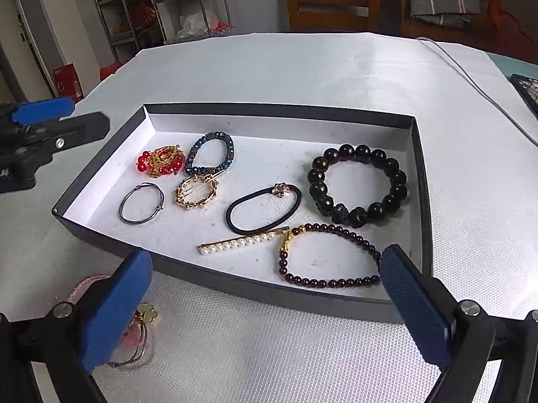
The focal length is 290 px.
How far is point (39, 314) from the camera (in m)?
0.171
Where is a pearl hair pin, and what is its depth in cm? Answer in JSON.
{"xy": [214, 247], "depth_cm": 20.4}
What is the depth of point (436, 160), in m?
0.239
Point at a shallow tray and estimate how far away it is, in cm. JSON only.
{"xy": [278, 141], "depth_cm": 28.5}
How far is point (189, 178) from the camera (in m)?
0.255
